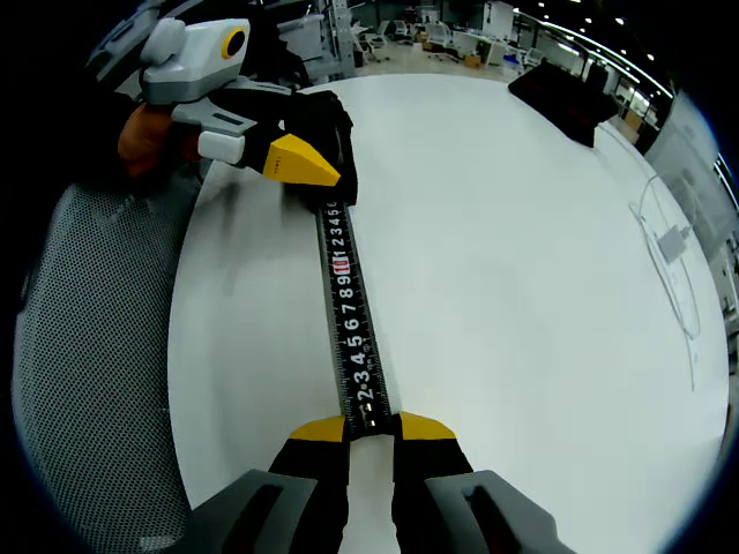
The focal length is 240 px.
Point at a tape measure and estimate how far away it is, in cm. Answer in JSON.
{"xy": [365, 404], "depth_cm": 10.5}
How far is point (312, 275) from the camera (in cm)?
16.5
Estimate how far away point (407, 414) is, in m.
0.101
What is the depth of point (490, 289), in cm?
15.2
